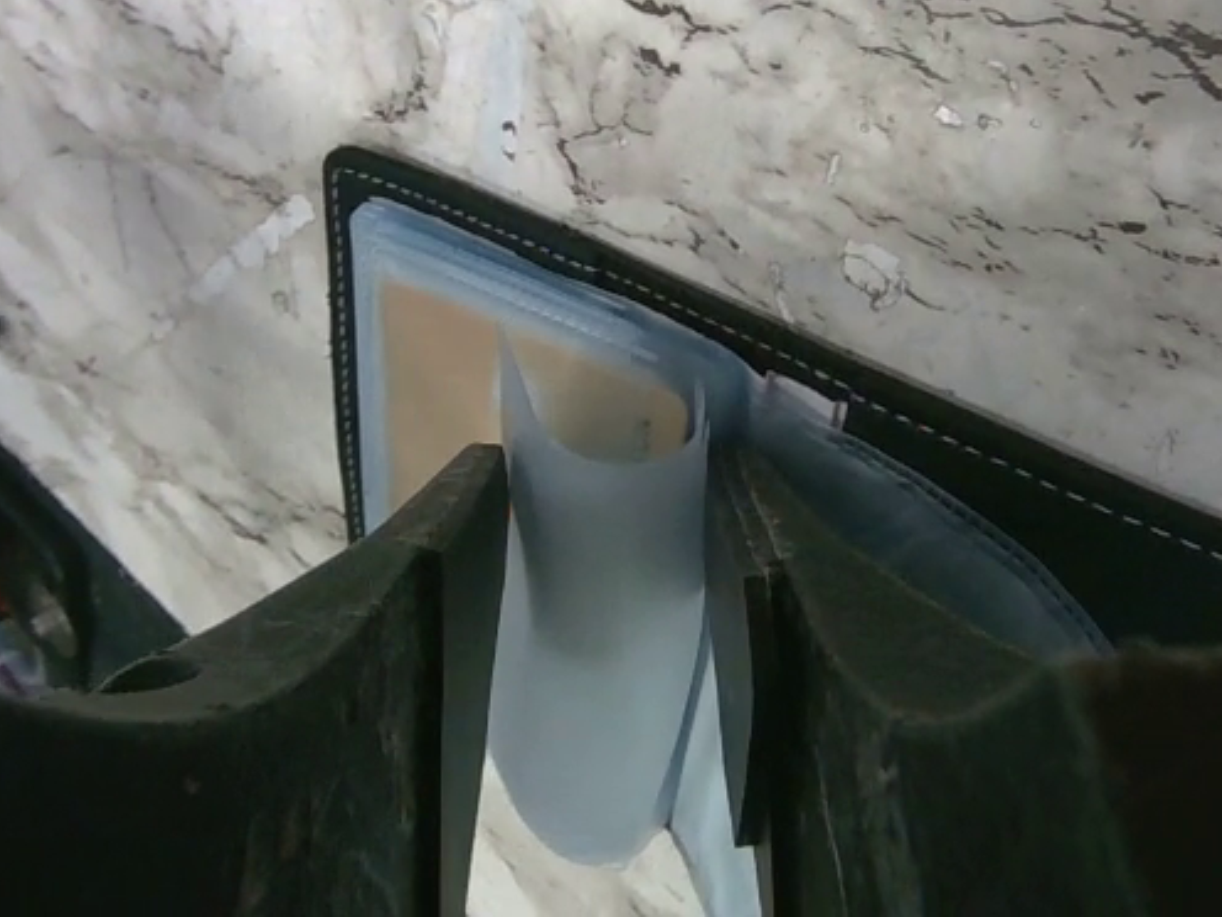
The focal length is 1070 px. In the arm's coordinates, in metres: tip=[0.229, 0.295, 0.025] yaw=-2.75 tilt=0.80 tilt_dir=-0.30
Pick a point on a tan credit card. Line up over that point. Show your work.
Tan credit card: pixel (609, 410)
Going straight down, the gripper lands at: (609, 464)
Error right in the image ≈ -0.001 m
Error up in the image ≈ 0.007 m
Image right, in the arm's axes = (cos(yaw), sin(yaw)) = (cos(-2.75), sin(-2.75)) = (-0.924, -0.382)
Image up, in the arm's axes = (-sin(yaw), cos(yaw)) = (0.382, -0.924)
Move = error right · image right + error up · image up = -0.001 · (-0.924, -0.382) + 0.007 · (0.382, -0.924) = (0.004, -0.006) m
New position = tip + move = (0.229, 0.295) + (0.004, -0.006) = (0.233, 0.289) m
Length of the move = √(0.004² + (-0.006)²) = 0.007 m
Lined up before the move (within 0.02 m)? 0.007 < 0.02, so yes
